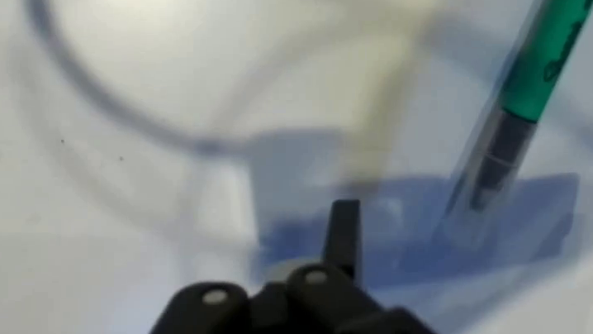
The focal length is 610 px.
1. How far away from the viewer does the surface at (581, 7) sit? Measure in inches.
5.6 in
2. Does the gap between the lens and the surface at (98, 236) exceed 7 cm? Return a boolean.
true
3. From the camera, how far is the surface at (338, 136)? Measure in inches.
6.5 in
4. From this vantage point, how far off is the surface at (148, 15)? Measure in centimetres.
15.1 cm
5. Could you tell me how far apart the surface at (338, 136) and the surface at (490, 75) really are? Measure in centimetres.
4.5 cm
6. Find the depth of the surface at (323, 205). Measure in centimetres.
17.3 cm
